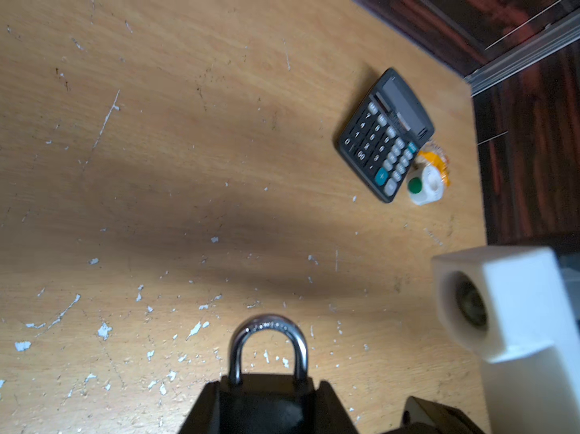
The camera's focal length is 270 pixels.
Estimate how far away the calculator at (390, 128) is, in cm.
40.1
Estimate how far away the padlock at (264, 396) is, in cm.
8.2
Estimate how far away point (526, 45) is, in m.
0.532
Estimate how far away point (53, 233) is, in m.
0.209
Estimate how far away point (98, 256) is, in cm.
22.1
